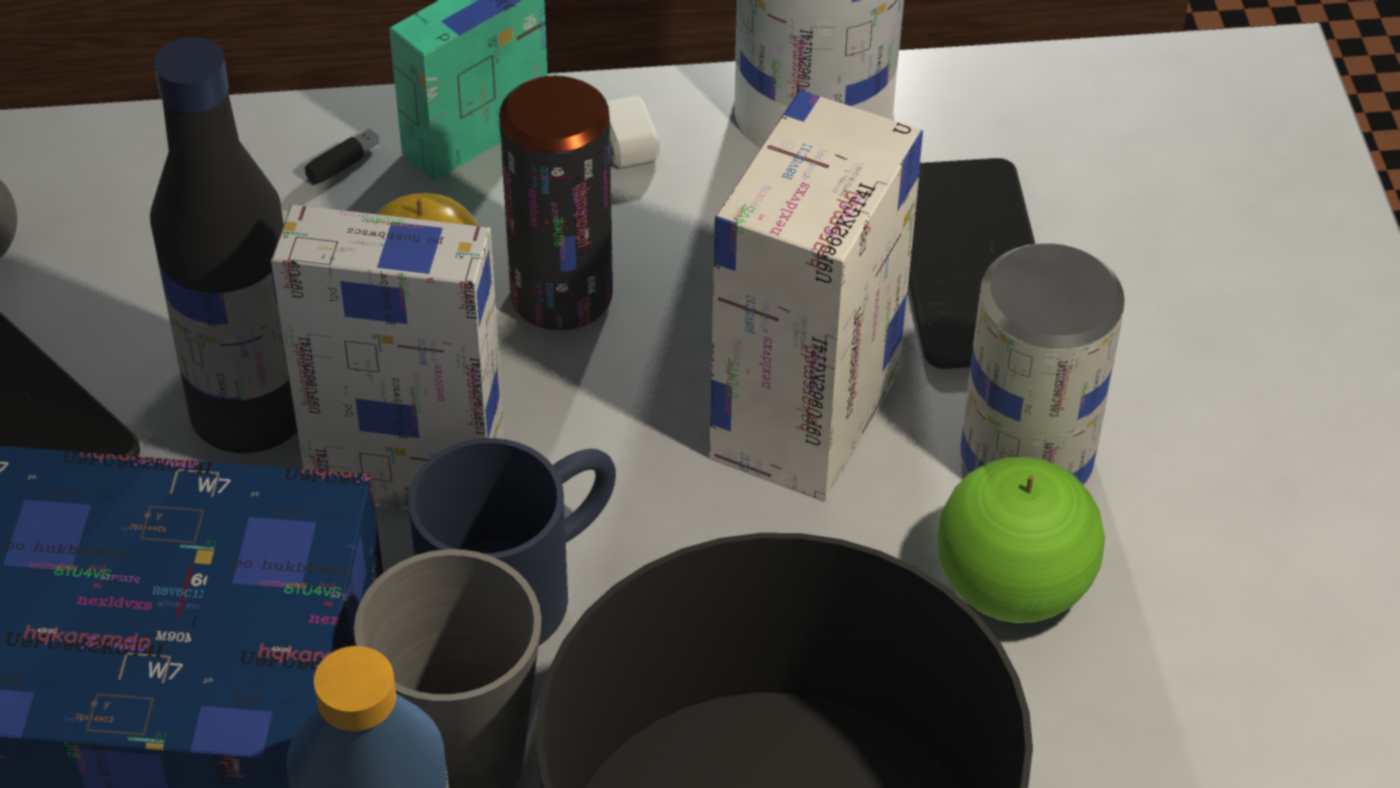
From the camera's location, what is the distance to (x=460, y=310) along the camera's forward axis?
119.8 cm

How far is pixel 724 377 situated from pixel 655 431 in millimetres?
75

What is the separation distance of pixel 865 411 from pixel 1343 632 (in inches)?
9.85

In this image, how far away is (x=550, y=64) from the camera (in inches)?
72.58

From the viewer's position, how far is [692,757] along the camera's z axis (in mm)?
1216

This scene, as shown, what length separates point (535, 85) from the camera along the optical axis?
131.3 cm

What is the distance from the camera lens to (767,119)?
1458 millimetres

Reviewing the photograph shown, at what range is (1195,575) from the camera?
50.83 inches

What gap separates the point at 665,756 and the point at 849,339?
208mm

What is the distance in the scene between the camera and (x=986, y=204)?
4.726 ft

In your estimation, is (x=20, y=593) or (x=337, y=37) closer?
(x=20, y=593)

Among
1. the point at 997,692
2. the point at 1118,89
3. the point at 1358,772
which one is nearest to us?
the point at 997,692

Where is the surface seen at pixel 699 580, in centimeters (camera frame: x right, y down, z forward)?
(0.0, 8.0, 116.9)

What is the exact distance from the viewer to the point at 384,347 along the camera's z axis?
1.225 m

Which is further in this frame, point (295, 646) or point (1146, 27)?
point (1146, 27)

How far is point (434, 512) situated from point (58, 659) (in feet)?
0.644

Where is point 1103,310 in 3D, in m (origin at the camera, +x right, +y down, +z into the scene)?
(0.184, -0.038, 1.236)
